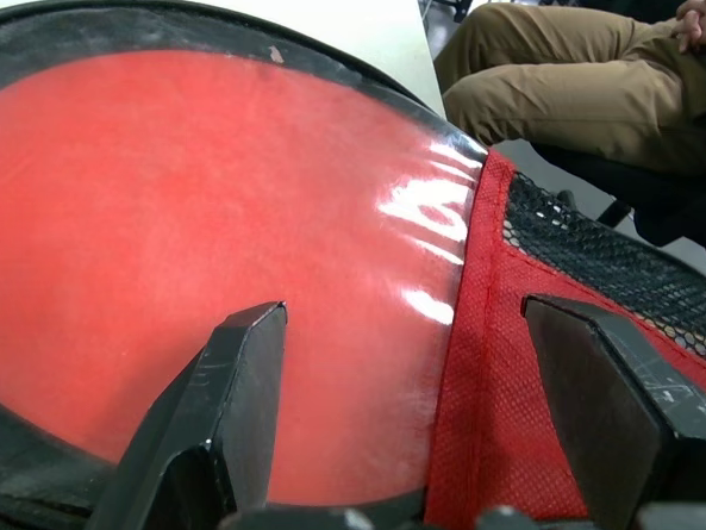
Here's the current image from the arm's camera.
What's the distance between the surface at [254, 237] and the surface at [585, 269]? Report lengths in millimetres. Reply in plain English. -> The distance from the surface at [254, 237] to the surface at [585, 269] is 117mm.
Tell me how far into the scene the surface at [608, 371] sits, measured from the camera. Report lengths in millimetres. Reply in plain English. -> The distance between the lens and the surface at [608, 371] is 71mm.
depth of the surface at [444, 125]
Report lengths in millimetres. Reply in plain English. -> Along the camera's viewing axis, the surface at [444, 125] is 201mm out.
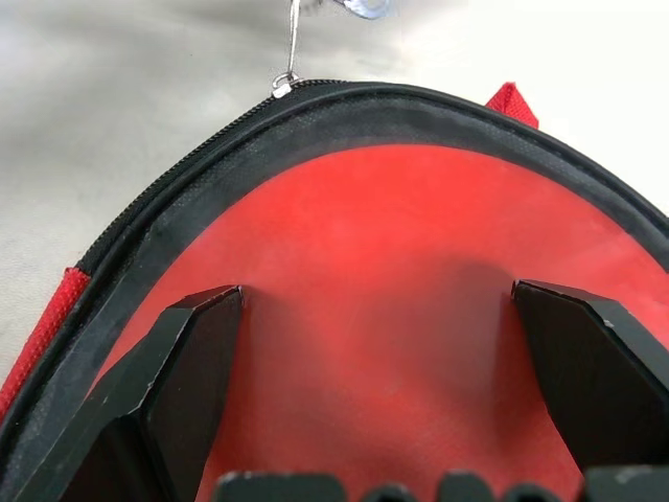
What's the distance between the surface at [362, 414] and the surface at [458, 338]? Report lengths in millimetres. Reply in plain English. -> The distance from the surface at [362, 414] to the surface at [458, 338] is 29mm.
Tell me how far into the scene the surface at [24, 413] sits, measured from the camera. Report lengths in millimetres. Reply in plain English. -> The distance between the lens and the surface at [24, 413] is 81mm.
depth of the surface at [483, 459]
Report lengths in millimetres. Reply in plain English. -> Along the camera's viewing axis, the surface at [483, 459] is 88mm out.
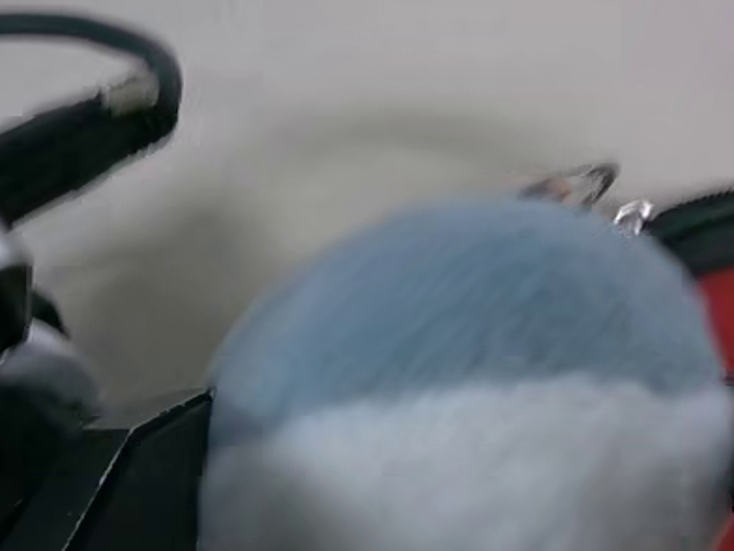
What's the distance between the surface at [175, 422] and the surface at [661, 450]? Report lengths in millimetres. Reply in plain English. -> The distance from the surface at [175, 422] to the surface at [661, 450] is 55mm.
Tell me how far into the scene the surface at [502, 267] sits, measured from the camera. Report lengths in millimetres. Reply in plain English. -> The distance between the lens and the surface at [502, 267] is 89mm.
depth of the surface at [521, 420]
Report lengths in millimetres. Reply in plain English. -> Along the camera's viewing axis, the surface at [521, 420] is 79mm out.
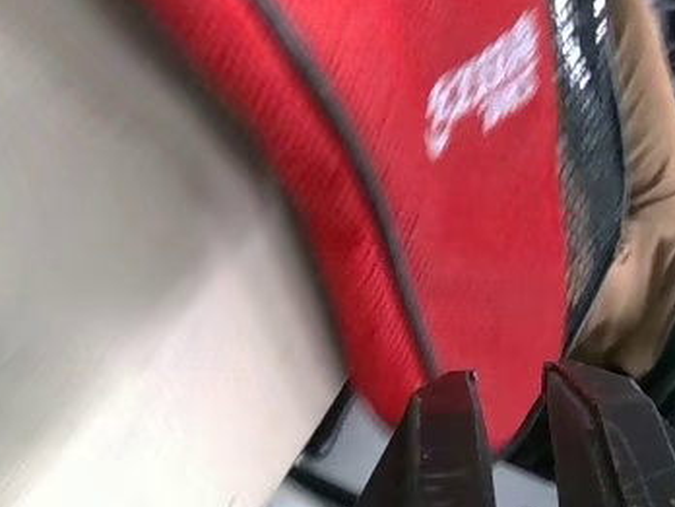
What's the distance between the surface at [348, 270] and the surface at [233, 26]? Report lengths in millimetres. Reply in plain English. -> The distance from the surface at [348, 270] to the surface at [233, 26] is 45mm.
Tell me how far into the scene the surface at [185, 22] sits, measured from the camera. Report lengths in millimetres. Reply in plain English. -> The distance between the lens and the surface at [185, 22] is 96mm.
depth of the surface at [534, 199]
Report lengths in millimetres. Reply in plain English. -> Along the camera's viewing axis, the surface at [534, 199] is 168mm out.
